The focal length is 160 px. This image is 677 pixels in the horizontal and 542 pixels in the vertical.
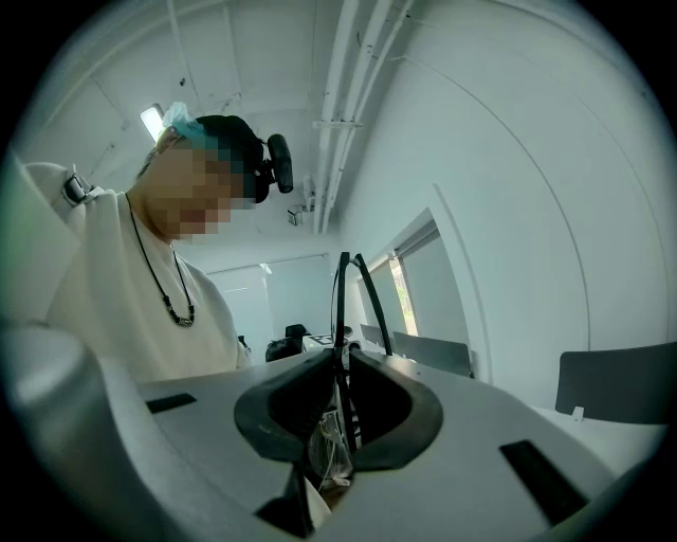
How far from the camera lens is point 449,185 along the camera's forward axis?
69.1cm

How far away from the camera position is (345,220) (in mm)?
2492

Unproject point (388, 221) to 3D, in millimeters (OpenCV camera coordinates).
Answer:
(414, -425, 1335)

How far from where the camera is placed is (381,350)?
5.228ft

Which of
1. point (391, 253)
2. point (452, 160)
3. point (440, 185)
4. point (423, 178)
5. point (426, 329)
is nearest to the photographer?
point (452, 160)

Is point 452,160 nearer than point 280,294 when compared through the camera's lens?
Yes

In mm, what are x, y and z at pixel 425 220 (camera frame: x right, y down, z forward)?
(603, -355, 1038)

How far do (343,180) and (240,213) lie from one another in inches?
77.89

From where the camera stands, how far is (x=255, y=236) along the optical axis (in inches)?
101.73

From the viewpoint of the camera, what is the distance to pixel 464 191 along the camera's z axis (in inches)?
24.11

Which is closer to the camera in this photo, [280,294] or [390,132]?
[390,132]

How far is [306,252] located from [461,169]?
245.3 centimetres

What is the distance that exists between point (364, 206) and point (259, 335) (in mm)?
2416

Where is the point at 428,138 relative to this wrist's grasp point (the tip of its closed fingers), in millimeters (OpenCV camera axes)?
(524, -835, 605)

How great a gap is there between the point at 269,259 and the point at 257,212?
3.161 feet

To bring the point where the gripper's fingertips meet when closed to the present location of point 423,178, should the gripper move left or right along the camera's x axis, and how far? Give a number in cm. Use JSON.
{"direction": "right", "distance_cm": 51.8}

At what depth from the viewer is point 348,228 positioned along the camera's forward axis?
2380 millimetres

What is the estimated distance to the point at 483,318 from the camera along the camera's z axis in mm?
599

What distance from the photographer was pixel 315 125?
43.05 inches

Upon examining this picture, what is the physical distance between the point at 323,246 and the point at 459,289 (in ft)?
7.745

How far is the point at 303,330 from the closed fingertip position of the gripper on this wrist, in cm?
247.6

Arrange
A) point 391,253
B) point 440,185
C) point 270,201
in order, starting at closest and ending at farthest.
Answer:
1. point 440,185
2. point 391,253
3. point 270,201

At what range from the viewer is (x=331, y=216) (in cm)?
295.0

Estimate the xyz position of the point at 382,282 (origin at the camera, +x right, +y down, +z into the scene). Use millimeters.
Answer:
(509, 149, 1946)

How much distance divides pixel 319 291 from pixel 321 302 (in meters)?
0.177

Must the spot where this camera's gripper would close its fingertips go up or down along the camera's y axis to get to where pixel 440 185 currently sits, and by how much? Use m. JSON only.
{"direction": "up", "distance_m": 0.523}

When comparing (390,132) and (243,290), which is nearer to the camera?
(390,132)
